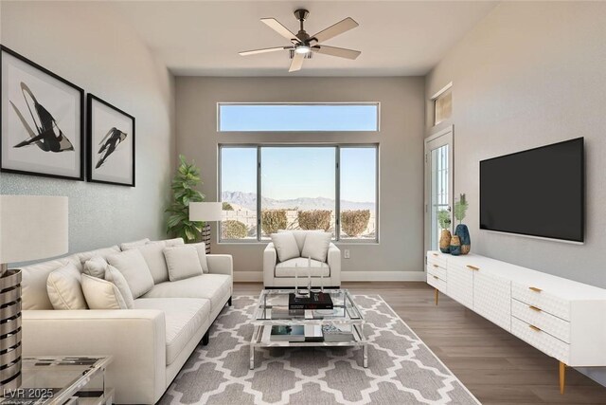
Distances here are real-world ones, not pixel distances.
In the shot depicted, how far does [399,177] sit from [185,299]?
3.82m

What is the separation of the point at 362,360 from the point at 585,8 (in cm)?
302

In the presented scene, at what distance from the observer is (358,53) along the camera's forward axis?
3.43m

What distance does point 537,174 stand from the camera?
2857 millimetres

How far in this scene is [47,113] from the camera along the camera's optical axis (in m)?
2.44

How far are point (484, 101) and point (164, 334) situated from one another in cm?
379

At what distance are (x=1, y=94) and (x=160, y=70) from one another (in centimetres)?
289

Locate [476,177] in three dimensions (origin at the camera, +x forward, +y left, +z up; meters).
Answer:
(3.87, -1.98, 0.28)

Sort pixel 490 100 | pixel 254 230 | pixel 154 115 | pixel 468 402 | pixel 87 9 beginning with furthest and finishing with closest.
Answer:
pixel 254 230 → pixel 154 115 → pixel 490 100 → pixel 87 9 → pixel 468 402

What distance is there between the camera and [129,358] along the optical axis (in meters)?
1.82

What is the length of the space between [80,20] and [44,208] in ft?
7.47

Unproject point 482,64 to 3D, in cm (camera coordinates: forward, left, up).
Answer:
(376, -199, 153)

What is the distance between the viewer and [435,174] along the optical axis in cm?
508

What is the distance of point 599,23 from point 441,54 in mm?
2457

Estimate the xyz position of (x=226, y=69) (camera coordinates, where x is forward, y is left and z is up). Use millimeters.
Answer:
(5051, 1133, 1970)

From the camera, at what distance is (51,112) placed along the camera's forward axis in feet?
8.14

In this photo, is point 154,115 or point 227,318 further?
point 154,115

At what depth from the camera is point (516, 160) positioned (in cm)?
313

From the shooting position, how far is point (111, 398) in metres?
1.75

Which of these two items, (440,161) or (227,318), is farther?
(440,161)

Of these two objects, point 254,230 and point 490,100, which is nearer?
point 490,100

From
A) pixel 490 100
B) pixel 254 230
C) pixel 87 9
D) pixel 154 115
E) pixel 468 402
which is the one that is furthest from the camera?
pixel 254 230

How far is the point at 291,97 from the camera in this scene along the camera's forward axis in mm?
5348
